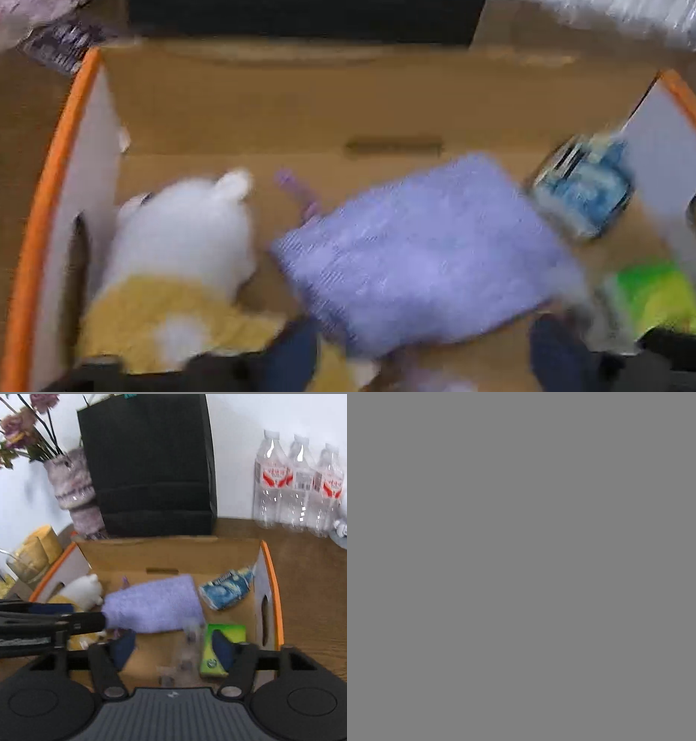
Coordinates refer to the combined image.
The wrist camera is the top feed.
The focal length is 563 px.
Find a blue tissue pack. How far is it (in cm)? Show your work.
Pixel: (584, 183)
Edge pixels: (556, 148), (623, 210)
Size in pixels = sqrt((623 - 556)^2 + (210 - 148)^2) = 91 px
Actual size ≈ 5.6 cm
Depth = focal length * actual size / size in pixels = 563 * 5.6 / 91 = 34.6 cm
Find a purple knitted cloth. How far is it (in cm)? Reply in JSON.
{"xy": [423, 247], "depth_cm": 26.5}
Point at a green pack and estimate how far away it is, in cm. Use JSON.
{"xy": [656, 297], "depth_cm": 26.8}
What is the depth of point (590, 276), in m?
0.289
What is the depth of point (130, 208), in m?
0.216
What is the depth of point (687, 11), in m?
0.516
